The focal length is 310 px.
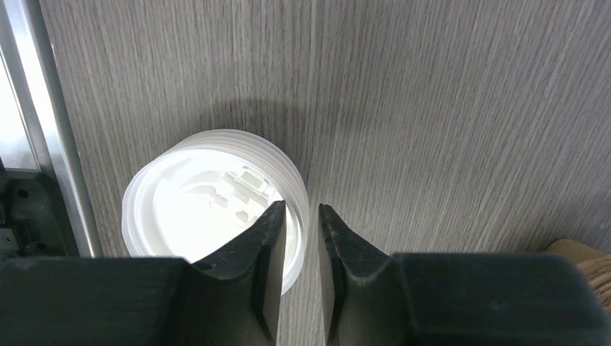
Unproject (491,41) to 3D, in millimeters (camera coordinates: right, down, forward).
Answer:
(99, -71, 165)

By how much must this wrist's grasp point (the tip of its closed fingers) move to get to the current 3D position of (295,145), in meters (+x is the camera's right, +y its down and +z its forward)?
(-0.003, -0.036, 0.038)

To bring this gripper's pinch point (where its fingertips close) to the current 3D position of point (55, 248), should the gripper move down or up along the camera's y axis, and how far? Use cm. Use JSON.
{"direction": "down", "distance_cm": 3.2}

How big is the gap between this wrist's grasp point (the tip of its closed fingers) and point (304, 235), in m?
0.013

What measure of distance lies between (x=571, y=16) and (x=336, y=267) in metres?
0.187

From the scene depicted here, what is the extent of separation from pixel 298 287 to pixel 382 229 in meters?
0.078

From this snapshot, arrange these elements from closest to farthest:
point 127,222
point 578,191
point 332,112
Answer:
point 127,222 → point 332,112 → point 578,191

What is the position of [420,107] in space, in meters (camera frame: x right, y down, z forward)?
(0.066, -0.039, 0.179)

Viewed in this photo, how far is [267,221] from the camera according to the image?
0.389ft

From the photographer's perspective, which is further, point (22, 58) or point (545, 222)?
point (545, 222)

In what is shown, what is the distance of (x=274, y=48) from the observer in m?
0.165

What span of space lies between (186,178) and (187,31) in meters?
0.077

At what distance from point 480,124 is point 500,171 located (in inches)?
1.42

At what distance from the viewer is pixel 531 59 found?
16.8 centimetres

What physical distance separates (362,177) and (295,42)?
89 mm

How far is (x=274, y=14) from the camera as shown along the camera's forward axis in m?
0.159

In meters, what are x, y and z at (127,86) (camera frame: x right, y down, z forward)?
(-0.099, -0.050, 0.173)

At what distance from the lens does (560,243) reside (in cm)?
21.4

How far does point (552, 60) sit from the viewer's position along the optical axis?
16.9 centimetres

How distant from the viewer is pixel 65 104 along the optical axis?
176 mm

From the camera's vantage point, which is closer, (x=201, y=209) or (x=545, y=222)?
(x=201, y=209)

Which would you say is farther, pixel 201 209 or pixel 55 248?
pixel 55 248

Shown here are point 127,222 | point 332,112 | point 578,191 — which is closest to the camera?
point 127,222

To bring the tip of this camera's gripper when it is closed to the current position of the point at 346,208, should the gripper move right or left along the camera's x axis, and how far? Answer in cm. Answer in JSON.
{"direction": "right", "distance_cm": 3.0}

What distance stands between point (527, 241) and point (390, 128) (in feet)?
0.442

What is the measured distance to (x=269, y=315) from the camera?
0.088 meters

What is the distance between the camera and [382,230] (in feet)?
0.701
